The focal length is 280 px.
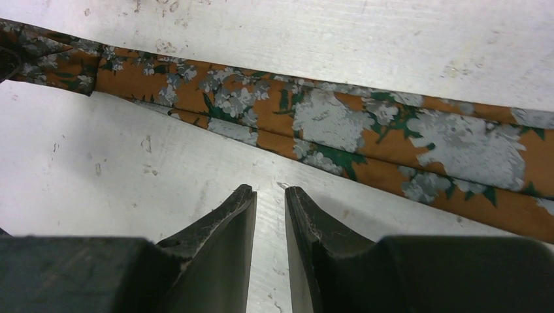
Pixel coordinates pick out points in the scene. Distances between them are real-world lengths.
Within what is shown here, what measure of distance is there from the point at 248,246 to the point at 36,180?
27.6cm

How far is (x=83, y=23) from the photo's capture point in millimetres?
260

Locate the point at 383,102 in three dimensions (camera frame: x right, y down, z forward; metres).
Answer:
(0.062, -0.030, 0.160)

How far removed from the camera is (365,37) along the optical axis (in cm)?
17.3

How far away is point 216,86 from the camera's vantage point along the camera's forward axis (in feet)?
0.636

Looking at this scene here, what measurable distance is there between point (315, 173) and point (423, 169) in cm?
6.2

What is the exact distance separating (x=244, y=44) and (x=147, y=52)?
0.080 metres

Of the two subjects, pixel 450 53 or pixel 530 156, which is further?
pixel 450 53

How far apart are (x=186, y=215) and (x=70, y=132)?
151mm

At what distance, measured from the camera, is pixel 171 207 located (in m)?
0.223

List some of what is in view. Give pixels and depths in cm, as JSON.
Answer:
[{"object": "strip", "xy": [340, 124], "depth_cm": 16.5}]

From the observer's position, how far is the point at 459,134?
14.8 centimetres

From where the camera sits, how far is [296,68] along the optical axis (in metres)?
0.188

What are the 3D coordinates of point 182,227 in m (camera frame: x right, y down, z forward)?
(-0.071, 0.055, 0.219)

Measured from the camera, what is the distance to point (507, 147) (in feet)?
0.461

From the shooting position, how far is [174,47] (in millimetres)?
223

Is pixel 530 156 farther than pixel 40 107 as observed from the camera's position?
No

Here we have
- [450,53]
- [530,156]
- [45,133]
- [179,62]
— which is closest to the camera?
[530,156]
